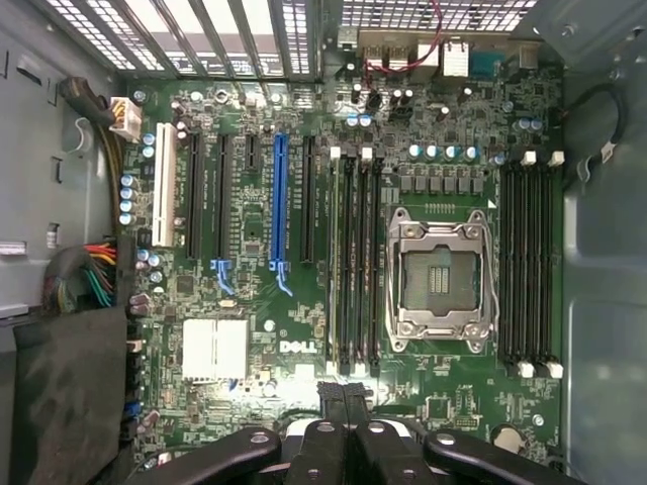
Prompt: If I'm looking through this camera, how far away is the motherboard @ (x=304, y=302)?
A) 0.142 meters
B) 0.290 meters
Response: B) 0.290 meters

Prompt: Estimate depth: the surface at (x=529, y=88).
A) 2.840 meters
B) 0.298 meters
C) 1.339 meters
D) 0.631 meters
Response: B) 0.298 meters

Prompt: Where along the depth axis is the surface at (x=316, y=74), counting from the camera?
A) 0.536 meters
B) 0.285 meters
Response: B) 0.285 meters

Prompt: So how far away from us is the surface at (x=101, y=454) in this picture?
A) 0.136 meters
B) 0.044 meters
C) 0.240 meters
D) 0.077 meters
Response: C) 0.240 meters

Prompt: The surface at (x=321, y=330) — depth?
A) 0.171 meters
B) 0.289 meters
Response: B) 0.289 meters

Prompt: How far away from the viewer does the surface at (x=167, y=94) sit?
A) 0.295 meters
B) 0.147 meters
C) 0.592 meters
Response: A) 0.295 meters

